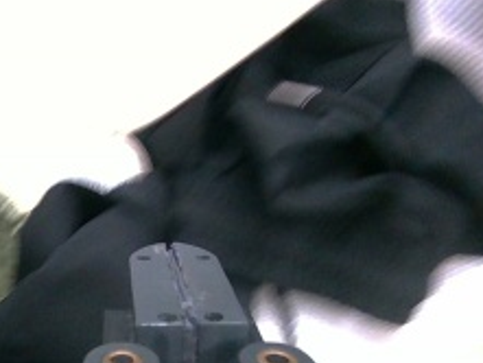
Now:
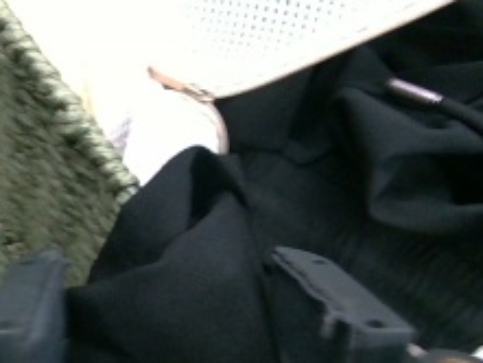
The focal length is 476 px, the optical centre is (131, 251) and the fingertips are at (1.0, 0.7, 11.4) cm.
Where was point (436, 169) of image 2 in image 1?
[329, 154]
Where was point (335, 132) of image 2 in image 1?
[240, 139]
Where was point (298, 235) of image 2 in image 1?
[228, 233]
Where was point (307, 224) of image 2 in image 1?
[237, 222]
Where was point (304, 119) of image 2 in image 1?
[218, 132]
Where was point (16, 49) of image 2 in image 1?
out of view
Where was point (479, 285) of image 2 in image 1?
[392, 249]
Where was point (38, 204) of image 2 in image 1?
out of view
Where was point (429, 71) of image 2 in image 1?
[313, 69]
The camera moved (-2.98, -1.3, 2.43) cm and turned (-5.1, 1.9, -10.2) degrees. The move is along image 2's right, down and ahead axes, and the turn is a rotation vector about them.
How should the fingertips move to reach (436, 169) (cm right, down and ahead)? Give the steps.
In image 1: (329, 154)
Lens distortion: small
Corrected for the turn = (329, 154) rotated by (5.1, -1.9, 10.2) degrees = (332, 147)
Parallax in x = 332 - 436 = -104 px
Pixels from centre = 332 - 131 = 201 px
Depth = (focal length * move right - pixels from centre * move ahead) / parallax = (476 * (-2.98) - 201 * 2.43) / (-104) = (-1418.48 - 488.43) / (-104) = -1906.91 / (-104) = 18.3 cm
Right of the camera = (x - centre x) * depth / focal length = (436 - 131) * 18.3 / 476 = 11.7 cm
Down from the camera = (y - centre y) * depth / focal length = (169 - 251) * 18.3 / 476 = -3.2 cm
Offset = (right, down, depth) - fingertips = (11.7, -3.2, 18.3) - (1.0, 0.7, 11.4) = (10.7, -3.9, 6.9) cm
Would closing now pinch that exact spot? no
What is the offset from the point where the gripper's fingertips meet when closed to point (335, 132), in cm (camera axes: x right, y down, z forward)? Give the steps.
In image 1: (240, 139)
Lens distortion: small
Corrected for the turn = (240, 139) rotated by (5.1, -1.9, 10.2) degrees = (248, 115)
Parallax in x = 248 - 335 = -87 px
Pixels from centre = 248 - 131 = 117 px
Depth = (focal length * move right - pixels from centre * move ahead) / parallax = (476 * (-2.98) - 117 * 2.43) / (-87) = (-1418.48 - 284.31) / (-87) = -1702.79 / (-87) = 19.6 cm
Right of the camera = (x - centre x) * depth / focal length = (335 - 131) * 19.6 / 476 = 8.4 cm
Down from the camera = (y - centre y) * depth / focal length = (132 - 251) * 19.6 / 476 = -4.9 cm
Offset = (right, down, depth) - fingertips = (8.4, -4.9, 19.6) - (1.0, 0.7, 11.4) = (7.4, -5.6, 8.2) cm
Would closing now pinch that exact spot? no
